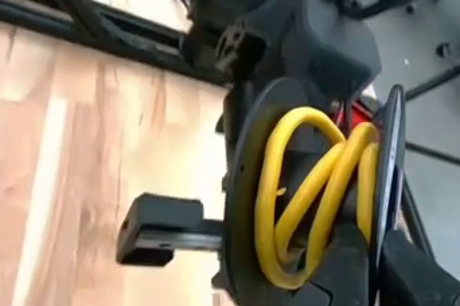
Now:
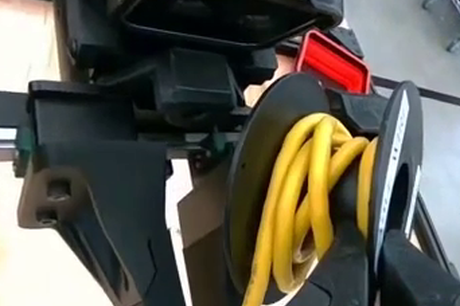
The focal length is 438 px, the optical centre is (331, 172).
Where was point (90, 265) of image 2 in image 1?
moved
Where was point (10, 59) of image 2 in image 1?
[129, 110]
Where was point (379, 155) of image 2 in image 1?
moved
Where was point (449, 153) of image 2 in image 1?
out of view
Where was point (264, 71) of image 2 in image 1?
moved
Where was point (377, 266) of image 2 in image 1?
on the gripper
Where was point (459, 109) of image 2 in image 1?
out of view
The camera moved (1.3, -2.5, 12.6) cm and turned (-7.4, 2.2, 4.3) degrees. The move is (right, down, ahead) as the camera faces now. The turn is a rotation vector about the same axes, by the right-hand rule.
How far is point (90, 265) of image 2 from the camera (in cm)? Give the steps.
Match in image 1: it moved, so can't triangulate
Depth by eye ≈ 13.8 cm
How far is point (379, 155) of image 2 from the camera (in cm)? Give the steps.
Match in image 1: it moved, so can't triangulate
Depth by eye ≈ 10.3 cm
